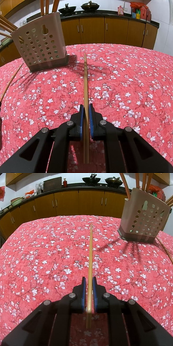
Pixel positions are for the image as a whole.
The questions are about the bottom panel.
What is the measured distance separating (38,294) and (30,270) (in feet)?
0.188

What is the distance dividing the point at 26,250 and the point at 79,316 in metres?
0.203

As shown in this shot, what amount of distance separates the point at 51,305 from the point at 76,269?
87mm

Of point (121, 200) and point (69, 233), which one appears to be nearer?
point (69, 233)

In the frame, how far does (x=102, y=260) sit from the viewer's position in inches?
6.17

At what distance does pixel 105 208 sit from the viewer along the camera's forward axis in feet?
3.583

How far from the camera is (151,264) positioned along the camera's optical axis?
0.486 ft

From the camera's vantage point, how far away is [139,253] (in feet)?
0.562

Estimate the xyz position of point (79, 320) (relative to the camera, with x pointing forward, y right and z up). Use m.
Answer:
(0.090, -0.010, -0.085)

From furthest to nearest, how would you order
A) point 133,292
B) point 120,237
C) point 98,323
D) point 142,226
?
1. point 120,237
2. point 142,226
3. point 133,292
4. point 98,323

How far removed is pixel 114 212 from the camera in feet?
3.731

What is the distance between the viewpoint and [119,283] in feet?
0.414

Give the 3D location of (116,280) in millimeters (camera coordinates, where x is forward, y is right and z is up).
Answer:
(130, 51, -37)

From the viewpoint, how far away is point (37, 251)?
0.174m

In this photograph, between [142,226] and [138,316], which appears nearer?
[138,316]

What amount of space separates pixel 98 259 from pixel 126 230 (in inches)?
4.33

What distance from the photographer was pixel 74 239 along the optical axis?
198 mm

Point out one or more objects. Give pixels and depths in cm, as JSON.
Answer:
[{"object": "holder", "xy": [144, 218], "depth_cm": 14.3}, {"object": "floral tablecloth", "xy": [35, 252], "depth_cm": 17.3}]
